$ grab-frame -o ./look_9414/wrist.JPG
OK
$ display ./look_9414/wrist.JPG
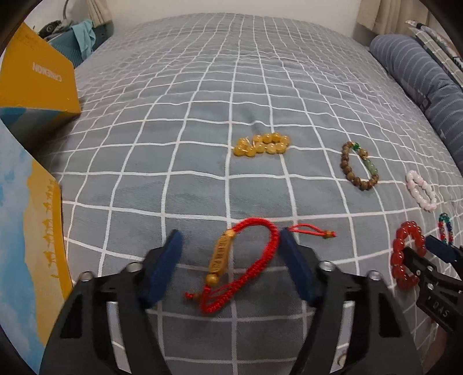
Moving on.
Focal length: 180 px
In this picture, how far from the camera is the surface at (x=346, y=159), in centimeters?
roughly 15.1 cm
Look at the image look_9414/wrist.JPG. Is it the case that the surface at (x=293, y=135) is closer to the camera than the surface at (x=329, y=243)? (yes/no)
no
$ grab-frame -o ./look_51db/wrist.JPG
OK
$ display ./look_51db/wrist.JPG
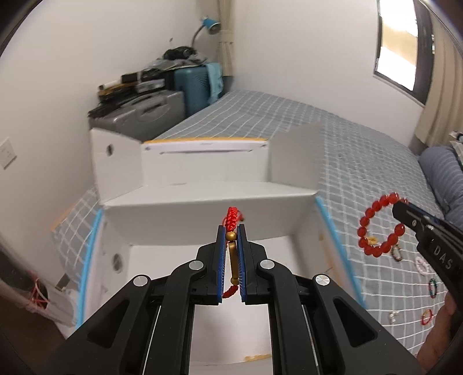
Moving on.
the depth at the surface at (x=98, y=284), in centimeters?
roughly 16.0 cm
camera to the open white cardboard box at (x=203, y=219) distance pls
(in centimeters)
roughly 26.0 cm
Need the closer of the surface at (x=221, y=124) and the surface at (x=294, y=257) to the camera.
the surface at (x=294, y=257)
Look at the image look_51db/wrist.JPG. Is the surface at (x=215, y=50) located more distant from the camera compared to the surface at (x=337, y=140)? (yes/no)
yes
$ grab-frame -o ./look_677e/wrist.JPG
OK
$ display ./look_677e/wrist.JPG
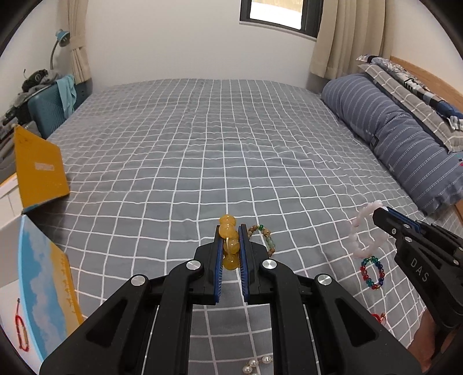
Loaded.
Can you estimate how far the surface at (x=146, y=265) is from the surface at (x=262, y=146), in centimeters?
roughly 41.9 cm
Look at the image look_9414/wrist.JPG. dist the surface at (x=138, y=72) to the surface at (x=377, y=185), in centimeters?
roughly 46.6 cm
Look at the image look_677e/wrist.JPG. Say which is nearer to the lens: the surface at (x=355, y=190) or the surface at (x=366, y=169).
the surface at (x=355, y=190)
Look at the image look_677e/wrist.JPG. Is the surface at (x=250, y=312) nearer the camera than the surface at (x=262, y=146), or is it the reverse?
the surface at (x=250, y=312)
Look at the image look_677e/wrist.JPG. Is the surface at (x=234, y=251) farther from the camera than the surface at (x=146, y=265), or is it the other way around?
the surface at (x=146, y=265)
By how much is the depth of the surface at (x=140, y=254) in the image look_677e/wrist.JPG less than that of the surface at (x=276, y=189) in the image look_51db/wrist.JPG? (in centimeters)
8.8 cm
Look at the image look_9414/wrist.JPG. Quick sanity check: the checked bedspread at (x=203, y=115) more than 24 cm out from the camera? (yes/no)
no
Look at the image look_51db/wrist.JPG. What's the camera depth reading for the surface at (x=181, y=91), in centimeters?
roughly 77.8 cm
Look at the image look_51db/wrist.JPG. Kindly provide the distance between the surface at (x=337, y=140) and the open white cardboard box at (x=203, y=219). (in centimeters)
roughly 83.9 cm
